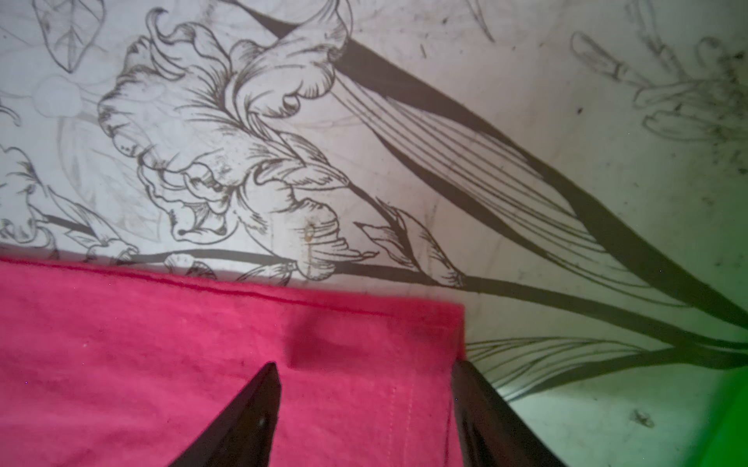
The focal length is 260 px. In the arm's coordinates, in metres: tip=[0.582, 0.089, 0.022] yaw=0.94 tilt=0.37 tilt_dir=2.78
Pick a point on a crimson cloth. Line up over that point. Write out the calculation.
Crimson cloth: pixel (131, 351)
Where the gripper would land: (371, 369)
Gap right in the image ≈ -0.102 m
Gap up in the image ≈ 0.000 m
Image right, in the arm's axes = (cos(yaw), sin(yaw)) = (cos(0.94), sin(0.94)) = (0.590, 0.808)
Image up, in the arm's axes = (-sin(yaw), cos(yaw)) = (-0.808, 0.590)
Move = gap right · image right + gap up · image up = -0.102 · (0.590, 0.808) + 0.000 · (-0.808, 0.590) = (-0.060, -0.082) m
New position = tip + move = (0.582, 0.089) + (-0.060, -0.082) = (0.522, 0.007) m
Length of the move = √((-0.060)² + (-0.082)²) = 0.102 m
Lined up to begin with (within 0.02 m)? 0.102 ≥ 0.02, so no
